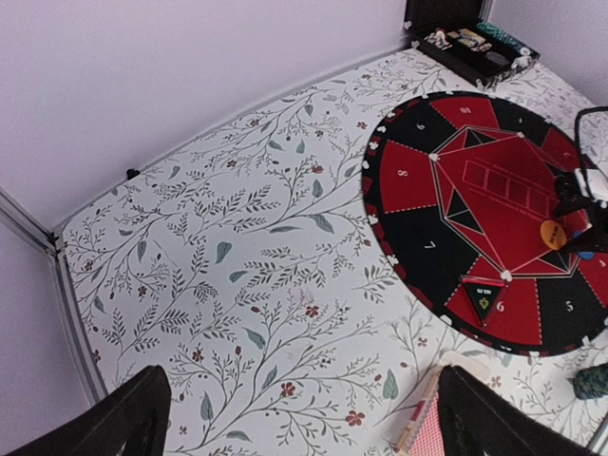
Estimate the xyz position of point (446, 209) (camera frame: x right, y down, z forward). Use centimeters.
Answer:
(19.4, -1.9, 40.4)

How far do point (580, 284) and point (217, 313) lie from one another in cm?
48.5

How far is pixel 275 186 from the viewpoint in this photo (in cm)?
43.9

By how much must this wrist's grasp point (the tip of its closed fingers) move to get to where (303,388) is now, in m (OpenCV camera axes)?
(0.002, 0.118, 0.212)

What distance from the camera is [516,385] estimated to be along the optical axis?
28.1 centimetres

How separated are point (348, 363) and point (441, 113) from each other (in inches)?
16.93

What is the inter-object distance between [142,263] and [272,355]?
8.17 inches

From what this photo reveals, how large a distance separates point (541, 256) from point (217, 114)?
0.55 metres

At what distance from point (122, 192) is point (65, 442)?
0.48 meters

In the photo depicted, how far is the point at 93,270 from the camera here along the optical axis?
1.268 feet

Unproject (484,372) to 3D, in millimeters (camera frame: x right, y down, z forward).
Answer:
(201, 164, 292)

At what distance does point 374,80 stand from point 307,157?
237 millimetres

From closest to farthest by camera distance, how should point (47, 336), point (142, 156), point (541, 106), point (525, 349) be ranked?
point (525, 349), point (47, 336), point (142, 156), point (541, 106)

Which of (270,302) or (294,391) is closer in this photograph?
(294,391)

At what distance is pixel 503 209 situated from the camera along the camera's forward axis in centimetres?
39.7

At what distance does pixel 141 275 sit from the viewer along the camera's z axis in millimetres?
380

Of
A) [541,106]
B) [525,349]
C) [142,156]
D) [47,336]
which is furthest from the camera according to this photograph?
[541,106]

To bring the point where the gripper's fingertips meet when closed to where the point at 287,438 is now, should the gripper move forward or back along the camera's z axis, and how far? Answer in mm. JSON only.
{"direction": "forward", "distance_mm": 185}

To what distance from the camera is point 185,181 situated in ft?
1.49

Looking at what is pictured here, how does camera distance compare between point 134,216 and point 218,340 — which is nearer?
point 218,340

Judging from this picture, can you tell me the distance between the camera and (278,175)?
45.0 centimetres

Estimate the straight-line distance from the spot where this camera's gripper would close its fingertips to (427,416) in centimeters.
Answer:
23.4

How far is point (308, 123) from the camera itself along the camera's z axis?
50.3 centimetres

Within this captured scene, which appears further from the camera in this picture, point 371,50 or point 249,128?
point 371,50

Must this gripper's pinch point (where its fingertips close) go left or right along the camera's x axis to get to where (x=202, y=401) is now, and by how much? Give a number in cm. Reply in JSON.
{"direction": "left", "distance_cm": 10.5}

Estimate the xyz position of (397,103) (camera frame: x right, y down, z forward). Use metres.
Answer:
(0.168, -0.210, 0.522)

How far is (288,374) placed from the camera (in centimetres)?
31.4
